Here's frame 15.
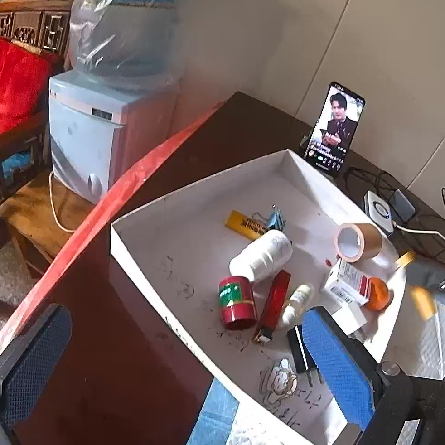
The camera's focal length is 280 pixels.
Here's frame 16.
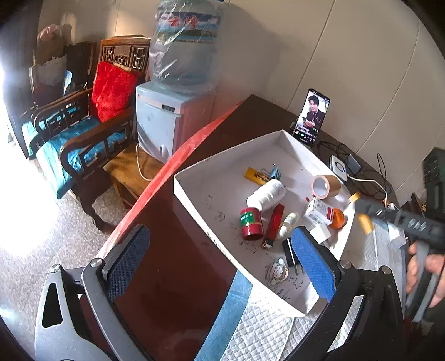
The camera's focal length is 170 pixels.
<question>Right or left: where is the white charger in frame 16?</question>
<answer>right</answer>
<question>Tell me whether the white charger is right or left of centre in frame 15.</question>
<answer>right</answer>
